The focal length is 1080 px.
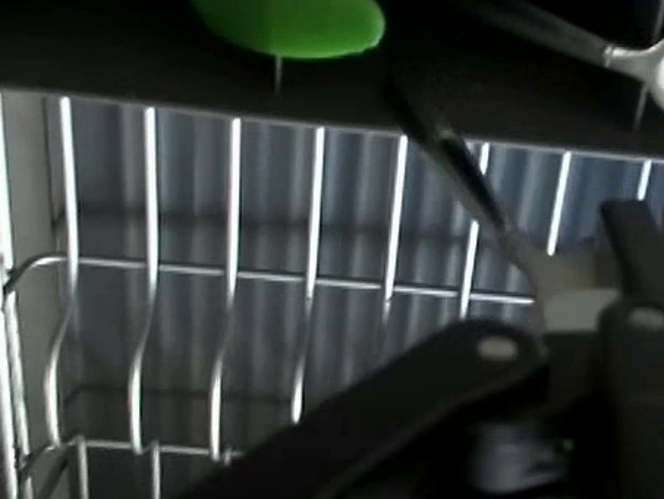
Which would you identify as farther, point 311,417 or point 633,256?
point 633,256

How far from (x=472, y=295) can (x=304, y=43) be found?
189 mm

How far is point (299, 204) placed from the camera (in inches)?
16.55

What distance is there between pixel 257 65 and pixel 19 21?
66 millimetres

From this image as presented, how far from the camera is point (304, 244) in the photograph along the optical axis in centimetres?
42.8

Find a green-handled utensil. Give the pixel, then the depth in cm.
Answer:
(289, 18), 26.2 cm

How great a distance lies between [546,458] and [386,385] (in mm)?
23

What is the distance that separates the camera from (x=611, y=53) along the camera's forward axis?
26.9 centimetres

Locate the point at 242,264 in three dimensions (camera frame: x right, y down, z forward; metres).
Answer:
(-0.034, 0.005, 0.435)

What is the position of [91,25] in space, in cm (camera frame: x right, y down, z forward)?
(-6.4, -6.1, 29.7)

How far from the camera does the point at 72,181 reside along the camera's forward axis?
16.49 inches

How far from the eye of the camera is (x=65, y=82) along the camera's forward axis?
0.917 ft

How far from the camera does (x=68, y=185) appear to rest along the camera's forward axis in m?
0.417

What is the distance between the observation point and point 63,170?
418mm

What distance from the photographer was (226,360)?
455 millimetres

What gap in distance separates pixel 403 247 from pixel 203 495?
326 mm

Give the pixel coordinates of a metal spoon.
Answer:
[475, 178]

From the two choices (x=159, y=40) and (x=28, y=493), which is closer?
(x=159, y=40)
